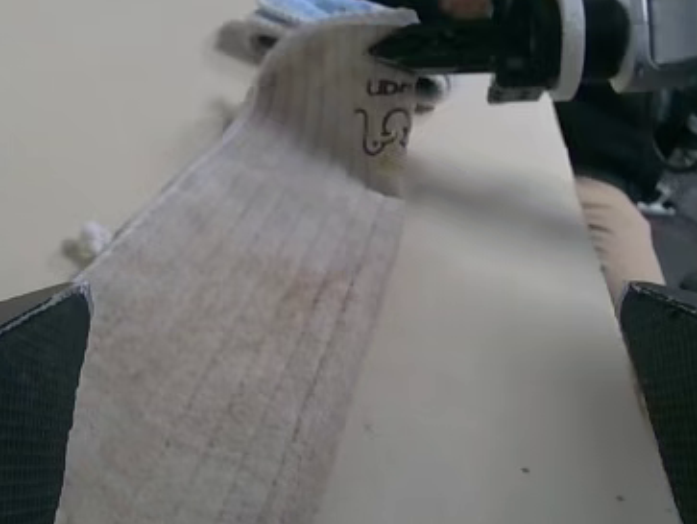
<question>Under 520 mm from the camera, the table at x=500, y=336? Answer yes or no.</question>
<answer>yes</answer>
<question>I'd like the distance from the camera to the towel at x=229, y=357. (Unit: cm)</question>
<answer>26.7 cm</answer>
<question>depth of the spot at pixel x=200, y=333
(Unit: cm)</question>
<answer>27.2 cm</answer>
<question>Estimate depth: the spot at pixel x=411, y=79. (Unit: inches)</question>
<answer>17.0 in</answer>
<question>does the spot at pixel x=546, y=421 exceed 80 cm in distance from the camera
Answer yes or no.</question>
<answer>no</answer>
